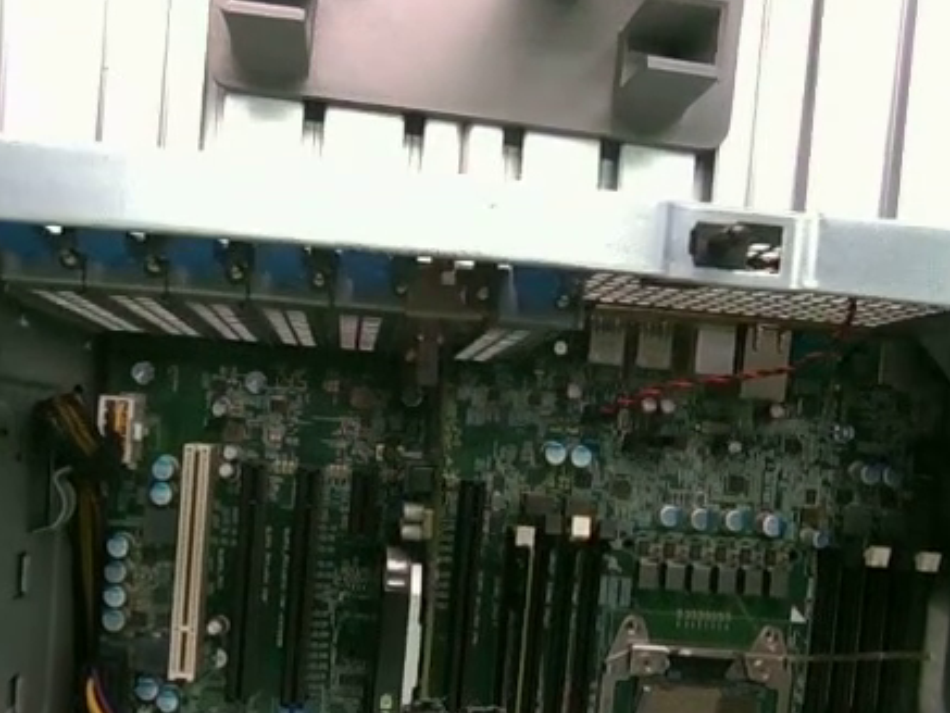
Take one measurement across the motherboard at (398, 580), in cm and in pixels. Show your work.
Actual size ≈ 31.8 cm
Edges: (104, 584), (926, 573)
Size in pixels = sqrt((926 - 104)^2 + (584 - 573)^2) = 822 px
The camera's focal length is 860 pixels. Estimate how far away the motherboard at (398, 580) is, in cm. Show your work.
Depth = focal length * actual size / size in pixels = 860 * 31.8 / 822 = 33.3 cm
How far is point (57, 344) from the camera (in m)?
0.274
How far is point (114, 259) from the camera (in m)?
0.203
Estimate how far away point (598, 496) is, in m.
0.330
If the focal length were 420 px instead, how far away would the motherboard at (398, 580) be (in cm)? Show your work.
Depth = focal length * actual size / size in pixels = 420 * 31.8 / 822 = 16.2 cm
